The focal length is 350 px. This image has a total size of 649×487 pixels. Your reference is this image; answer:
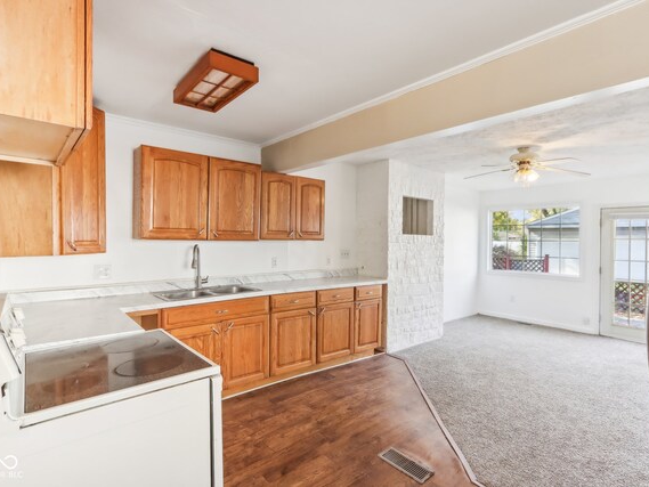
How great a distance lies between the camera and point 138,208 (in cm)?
300

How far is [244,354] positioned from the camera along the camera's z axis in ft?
10.1

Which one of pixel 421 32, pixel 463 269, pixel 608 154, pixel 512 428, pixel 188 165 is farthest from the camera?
pixel 463 269

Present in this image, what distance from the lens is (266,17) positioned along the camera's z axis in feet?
5.53

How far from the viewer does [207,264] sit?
11.5ft

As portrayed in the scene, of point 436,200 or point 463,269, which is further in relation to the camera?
point 463,269

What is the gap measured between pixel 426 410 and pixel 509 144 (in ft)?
8.57

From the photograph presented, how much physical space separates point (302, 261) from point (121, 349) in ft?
8.86

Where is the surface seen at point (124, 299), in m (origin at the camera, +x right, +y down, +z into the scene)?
(-1.56, 0.44, 2.79)

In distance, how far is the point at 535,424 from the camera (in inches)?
102

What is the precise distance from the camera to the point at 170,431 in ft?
4.03

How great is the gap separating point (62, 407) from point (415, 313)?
4044 mm

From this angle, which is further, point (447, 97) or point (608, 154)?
point (608, 154)

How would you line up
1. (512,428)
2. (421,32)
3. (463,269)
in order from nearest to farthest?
1. (421,32)
2. (512,428)
3. (463,269)

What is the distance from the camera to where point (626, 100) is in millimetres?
2358

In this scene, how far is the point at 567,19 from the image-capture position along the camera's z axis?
1596 millimetres

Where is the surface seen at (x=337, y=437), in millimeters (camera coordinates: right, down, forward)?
(89, 1344, 2420)

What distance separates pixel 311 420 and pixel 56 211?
7.22 feet

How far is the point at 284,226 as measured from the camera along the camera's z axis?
3.71 meters

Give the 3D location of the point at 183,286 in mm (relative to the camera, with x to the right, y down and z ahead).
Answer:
(-1329, 409, 3337)

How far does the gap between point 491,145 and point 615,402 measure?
8.42 feet

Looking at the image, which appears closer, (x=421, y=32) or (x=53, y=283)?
(x=421, y=32)

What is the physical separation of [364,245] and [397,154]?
123 cm
